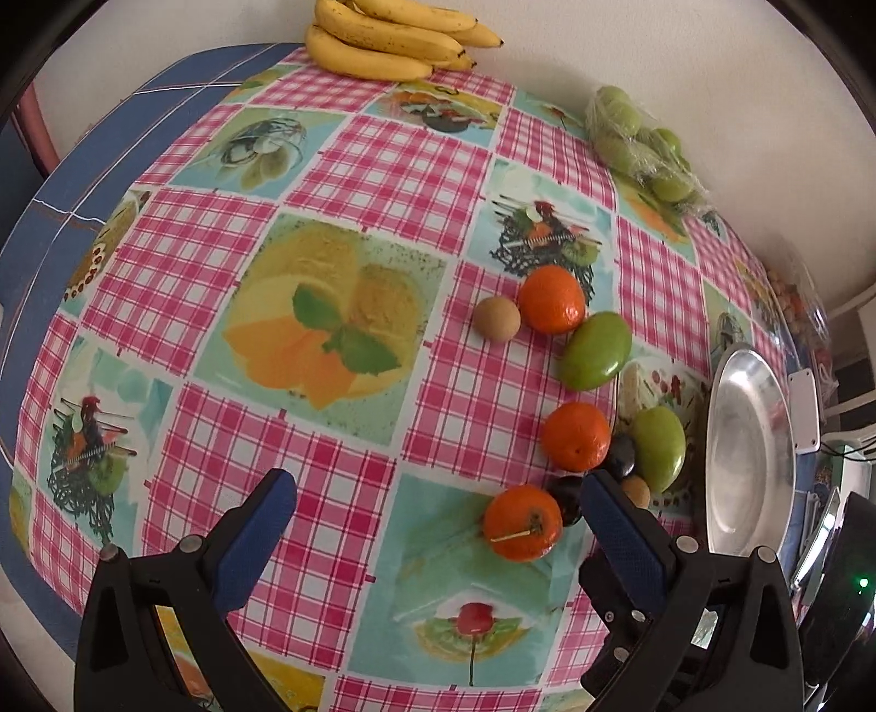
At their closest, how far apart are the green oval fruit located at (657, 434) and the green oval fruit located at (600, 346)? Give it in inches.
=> 1 in
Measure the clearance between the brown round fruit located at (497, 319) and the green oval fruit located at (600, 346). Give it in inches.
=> 1 in
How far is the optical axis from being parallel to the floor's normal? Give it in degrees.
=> 23°
